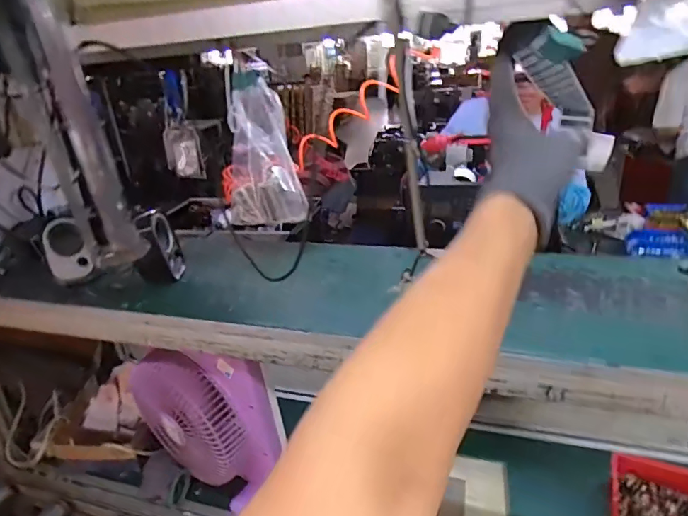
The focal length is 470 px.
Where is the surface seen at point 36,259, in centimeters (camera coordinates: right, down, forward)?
(-59.6, 0.3, 88.9)

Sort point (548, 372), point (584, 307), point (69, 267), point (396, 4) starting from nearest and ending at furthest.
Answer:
point (396, 4) < point (548, 372) < point (584, 307) < point (69, 267)

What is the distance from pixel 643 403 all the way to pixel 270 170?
69.3 cm

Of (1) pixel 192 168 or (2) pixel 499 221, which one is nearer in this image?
(2) pixel 499 221

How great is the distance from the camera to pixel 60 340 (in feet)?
3.721

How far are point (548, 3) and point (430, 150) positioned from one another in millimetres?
980

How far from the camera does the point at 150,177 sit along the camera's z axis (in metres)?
2.041

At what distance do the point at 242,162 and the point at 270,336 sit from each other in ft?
1.327

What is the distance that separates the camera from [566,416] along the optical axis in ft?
3.168

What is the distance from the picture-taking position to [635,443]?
92.3 cm

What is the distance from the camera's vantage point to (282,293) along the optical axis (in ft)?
2.319

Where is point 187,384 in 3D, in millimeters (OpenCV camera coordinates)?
(-261, 211, 773)

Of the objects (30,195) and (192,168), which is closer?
(30,195)

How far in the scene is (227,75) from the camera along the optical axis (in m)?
0.853

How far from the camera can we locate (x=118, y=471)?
36.48 inches

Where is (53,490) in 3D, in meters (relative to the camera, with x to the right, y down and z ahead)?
(-0.591, 0.473, 0.933)

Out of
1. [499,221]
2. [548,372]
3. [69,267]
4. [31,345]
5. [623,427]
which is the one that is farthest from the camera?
[31,345]

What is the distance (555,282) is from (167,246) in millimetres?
619

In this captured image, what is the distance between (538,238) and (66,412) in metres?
1.097

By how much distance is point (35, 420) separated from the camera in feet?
3.465

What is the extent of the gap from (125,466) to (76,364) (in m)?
0.381

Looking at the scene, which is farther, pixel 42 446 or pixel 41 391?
pixel 41 391

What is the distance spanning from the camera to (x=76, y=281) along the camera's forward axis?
0.799 metres
